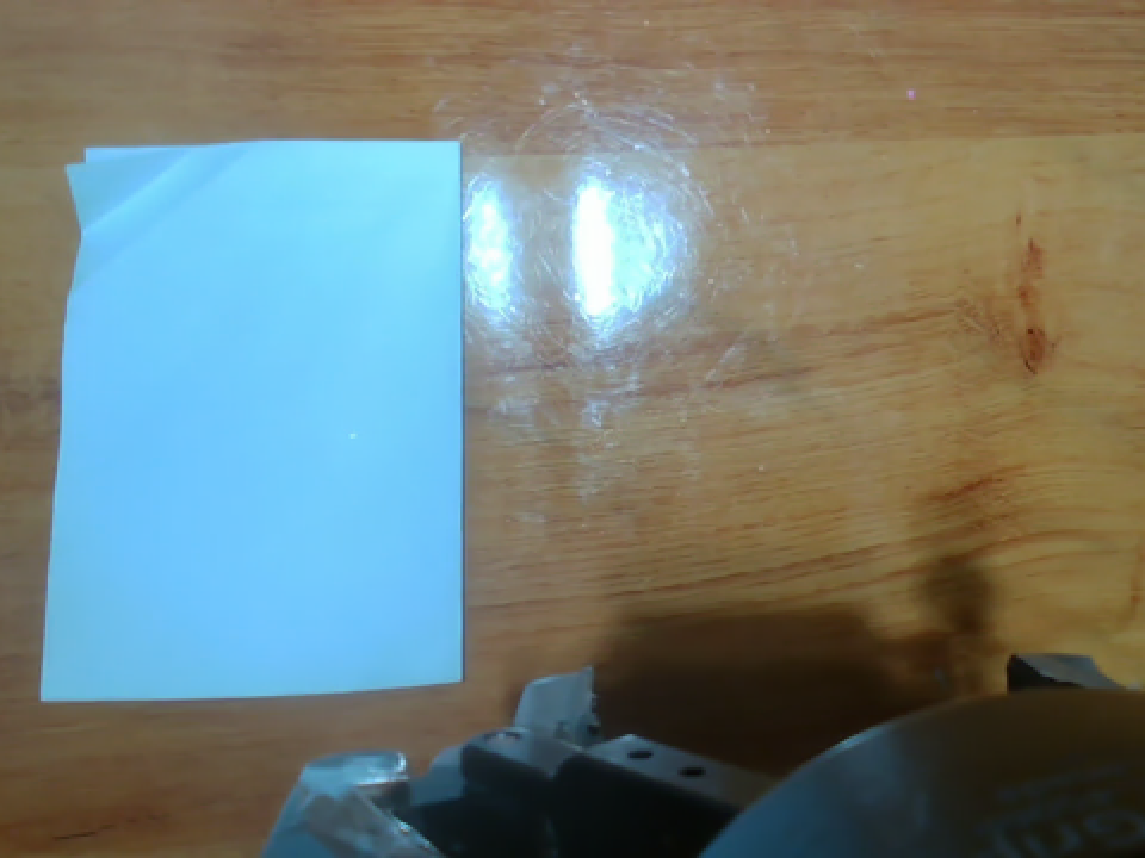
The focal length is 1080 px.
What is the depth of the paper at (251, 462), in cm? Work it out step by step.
Physical size: about 21.5 cm
Edge pixels: (251, 144), (251, 694)
Apparent size = 694 - 144 = 550 px
Distance from the camera = focal length * physical size / apparent size = 1080 * 21.5 / 550 = 42.2 cm
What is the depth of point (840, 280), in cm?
42.4
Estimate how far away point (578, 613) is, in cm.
42.6
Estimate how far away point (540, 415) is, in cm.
42.5
